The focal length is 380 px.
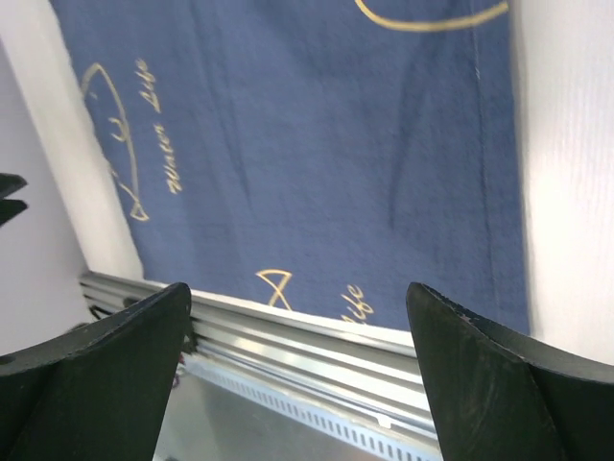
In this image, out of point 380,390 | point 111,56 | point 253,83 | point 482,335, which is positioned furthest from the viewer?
point 111,56

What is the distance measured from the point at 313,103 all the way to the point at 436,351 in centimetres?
24.4

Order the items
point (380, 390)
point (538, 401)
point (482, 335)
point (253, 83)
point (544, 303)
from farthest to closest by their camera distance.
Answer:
point (380, 390) > point (253, 83) > point (544, 303) > point (482, 335) > point (538, 401)

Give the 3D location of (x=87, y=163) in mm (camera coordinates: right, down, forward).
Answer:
(-352, -112, 598)

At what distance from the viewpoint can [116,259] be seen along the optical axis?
0.659 metres

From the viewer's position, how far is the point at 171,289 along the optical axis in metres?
0.128

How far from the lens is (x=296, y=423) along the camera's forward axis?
1.628ft

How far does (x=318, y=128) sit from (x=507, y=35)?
148mm

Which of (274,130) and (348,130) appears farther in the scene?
(274,130)

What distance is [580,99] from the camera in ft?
0.689

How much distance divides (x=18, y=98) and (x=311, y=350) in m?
0.735

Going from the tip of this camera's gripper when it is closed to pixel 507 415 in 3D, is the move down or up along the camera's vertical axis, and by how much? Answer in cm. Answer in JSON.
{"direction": "down", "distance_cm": 1.7}

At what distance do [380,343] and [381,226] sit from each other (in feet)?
0.409

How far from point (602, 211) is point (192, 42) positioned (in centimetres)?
36.8

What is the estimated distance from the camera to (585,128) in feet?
0.700

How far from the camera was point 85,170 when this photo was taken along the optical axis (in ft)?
2.007

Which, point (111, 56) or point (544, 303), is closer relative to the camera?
point (544, 303)

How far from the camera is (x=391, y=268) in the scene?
1.057 feet

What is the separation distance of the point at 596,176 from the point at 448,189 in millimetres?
85

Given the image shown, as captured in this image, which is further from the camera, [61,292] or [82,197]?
[61,292]

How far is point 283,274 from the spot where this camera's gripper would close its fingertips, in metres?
0.259

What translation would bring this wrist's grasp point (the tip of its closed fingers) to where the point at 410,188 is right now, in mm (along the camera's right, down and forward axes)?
(82, -54, 136)

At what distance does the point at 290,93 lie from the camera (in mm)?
321

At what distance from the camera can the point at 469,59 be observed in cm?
23.2

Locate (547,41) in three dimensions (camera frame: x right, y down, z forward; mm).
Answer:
(136, -108, 209)

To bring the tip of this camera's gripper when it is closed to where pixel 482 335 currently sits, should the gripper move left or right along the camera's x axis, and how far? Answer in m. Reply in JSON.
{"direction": "right", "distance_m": 0.046}

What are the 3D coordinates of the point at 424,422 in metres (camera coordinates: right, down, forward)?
(0.115, 0.185, 0.366)
